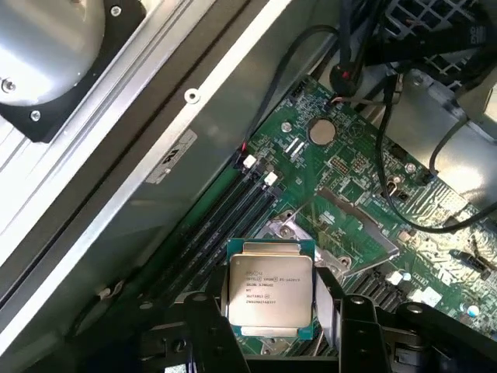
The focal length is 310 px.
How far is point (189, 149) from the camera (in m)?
0.154
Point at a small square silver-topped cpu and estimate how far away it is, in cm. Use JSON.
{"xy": [269, 276], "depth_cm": 13.9}
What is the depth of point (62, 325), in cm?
18.5
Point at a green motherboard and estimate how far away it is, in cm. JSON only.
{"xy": [338, 167], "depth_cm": 24.3}
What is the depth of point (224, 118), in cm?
16.4
